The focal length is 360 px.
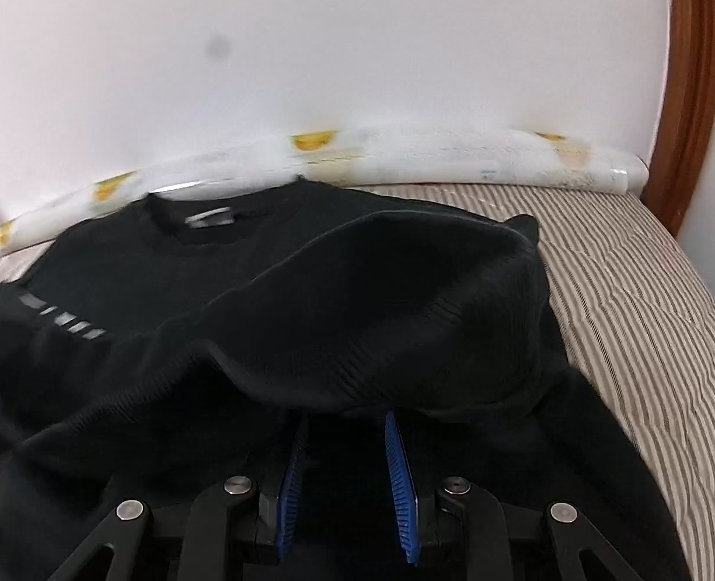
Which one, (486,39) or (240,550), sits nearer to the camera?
(240,550)

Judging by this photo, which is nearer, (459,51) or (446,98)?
(459,51)

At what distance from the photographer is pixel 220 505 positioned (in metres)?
0.06

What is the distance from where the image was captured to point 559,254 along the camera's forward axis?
0.24 m

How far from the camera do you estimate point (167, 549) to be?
2.22 inches

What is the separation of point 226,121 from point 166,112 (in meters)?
0.07

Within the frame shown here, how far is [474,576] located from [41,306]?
1.153 feet

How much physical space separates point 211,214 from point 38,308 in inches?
7.19

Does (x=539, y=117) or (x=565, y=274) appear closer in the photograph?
(x=565, y=274)

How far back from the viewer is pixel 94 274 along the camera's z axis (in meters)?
0.26

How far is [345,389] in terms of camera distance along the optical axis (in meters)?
0.11

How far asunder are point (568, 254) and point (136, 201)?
390 millimetres

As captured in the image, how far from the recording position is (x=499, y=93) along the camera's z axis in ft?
1.00

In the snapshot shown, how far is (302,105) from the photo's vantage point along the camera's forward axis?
1.067ft

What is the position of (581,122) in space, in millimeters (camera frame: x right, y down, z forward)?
(246, -190, 312)

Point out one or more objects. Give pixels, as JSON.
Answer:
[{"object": "sweater", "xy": [233, 302]}]

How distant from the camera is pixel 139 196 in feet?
1.06

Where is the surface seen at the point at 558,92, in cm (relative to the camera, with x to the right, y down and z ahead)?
(20.9, -21.2, 29.5)
